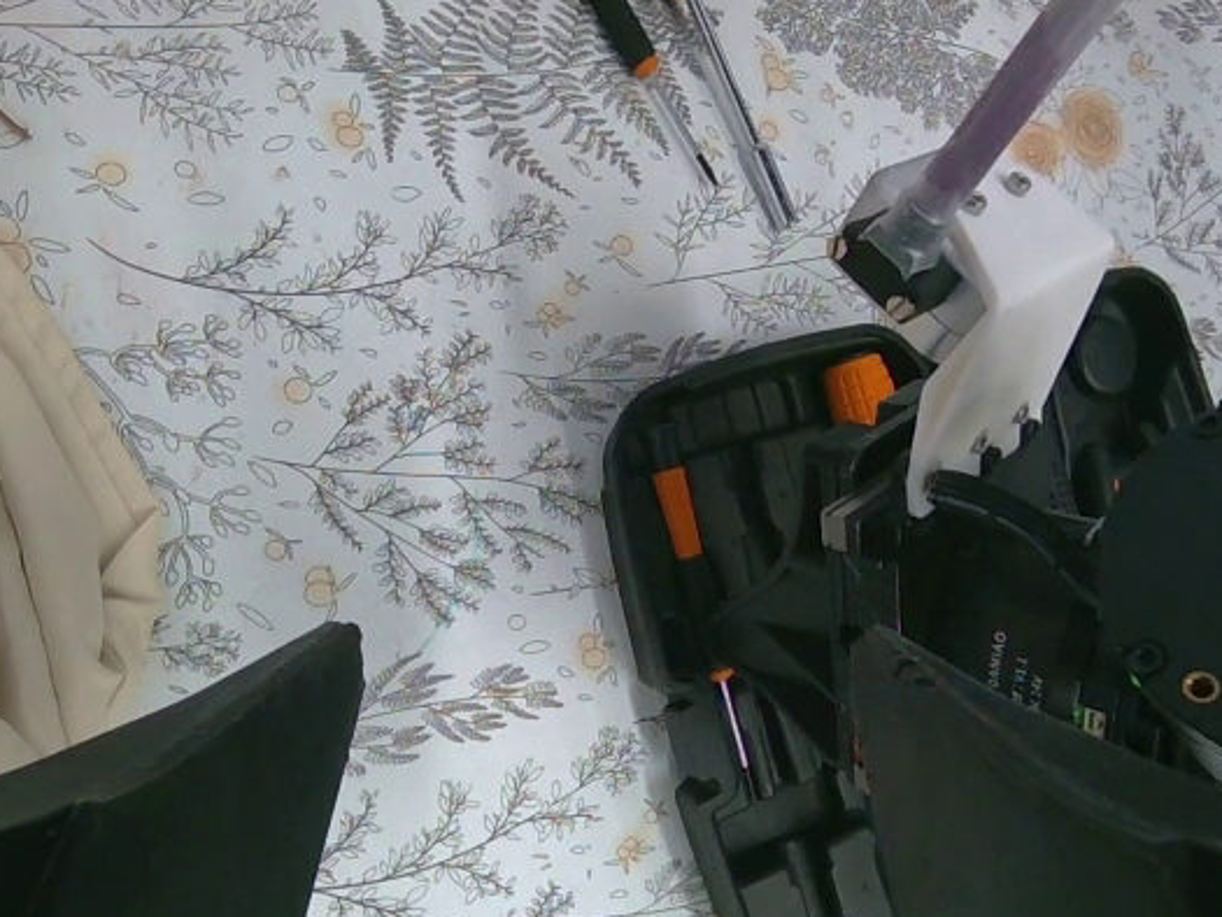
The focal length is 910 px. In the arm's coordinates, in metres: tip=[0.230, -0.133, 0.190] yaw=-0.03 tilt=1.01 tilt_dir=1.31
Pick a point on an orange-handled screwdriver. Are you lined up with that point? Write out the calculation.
Orange-handled screwdriver: at (673, 492)
Spot straight below the gripper: (431, 626)
Error right in the image ~ 0.079 m
Error up in the image ~ 0.047 m
Image right, in the arm's axes = (cos(yaw), sin(yaw)) = (cos(-0.03), sin(-0.03)) = (1.000, -0.030)
Image up, in the arm's axes = (-sin(yaw), cos(yaw)) = (0.030, 1.000)
Move = error right * image right + error up * image up = 0.079 * (1.000, -0.030) + 0.047 * (0.030, 1.000) = (0.080, 0.045) m
New position = tip + move = (0.230, -0.133) + (0.080, 0.045) = (0.310, -0.088) m
Distance to move = sqrt(0.080**2 + 0.045**2) = 0.092 m
Lined up (within 0.02 m)? 0.092 >= 0.02, so no
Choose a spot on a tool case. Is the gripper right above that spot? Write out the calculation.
Tool case: at (771, 603)
Spot straight below the gripper: (431, 626)
Error right in the image ~ 0.092 m
Error up in the image ~ 0.009 m
Image right, in the arm's axes = (cos(yaw), sin(yaw)) = (cos(-0.03), sin(-0.03)) = (1.000, -0.030)
Image up, in the arm's axes = (-sin(yaw), cos(yaw)) = (0.030, 1.000)
Move = error right * image right + error up * image up = 0.092 * (1.000, -0.030) + 0.009 * (0.030, 1.000) = (0.092, 0.006) m
New position = tip + move = (0.230, -0.133) + (0.092, 0.006) = (0.322, -0.127) m
Distance to move = sqrt(0.092**2 + 0.006**2) = 0.092 m
Lined up (within 0.02 m)? 0.092 >= 0.02, so no
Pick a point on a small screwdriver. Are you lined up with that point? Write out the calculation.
Small screwdriver: at (622, 26)
Spot straight below the gripper: (431, 626)
Error right in the image ~ 0.065 m
Error up in the image ~ 0.230 m
Image right, in the arm's axes = (cos(yaw), sin(yaw)) = (cos(-0.03), sin(-0.03)) = (1.000, -0.030)
Image up, in the arm's axes = (-sin(yaw), cos(yaw)) = (0.030, 1.000)
Move = error right * image right + error up * image up = 0.065 * (1.000, -0.030) + 0.230 * (0.030, 1.000) = (0.072, 0.228) m
New position = tip + move = (0.230, -0.133) + (0.072, 0.228) = (0.302, 0.095) m
Distance to move = sqrt(0.072**2 + 0.228**2) = 0.239 m
Lined up (within 0.02 m)? 0.239 >= 0.02, so no
